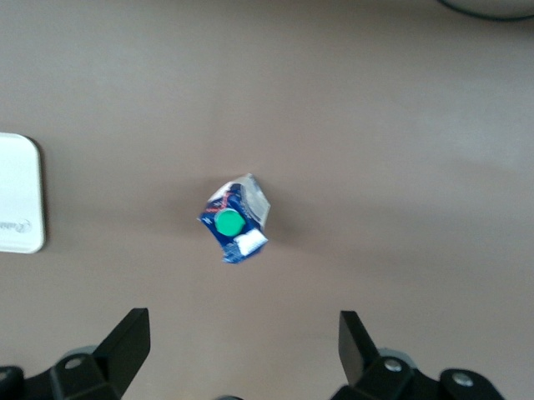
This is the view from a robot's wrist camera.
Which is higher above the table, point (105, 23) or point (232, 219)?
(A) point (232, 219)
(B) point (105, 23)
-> A
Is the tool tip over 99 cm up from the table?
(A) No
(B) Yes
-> A
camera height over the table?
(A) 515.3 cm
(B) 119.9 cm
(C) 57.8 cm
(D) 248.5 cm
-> C
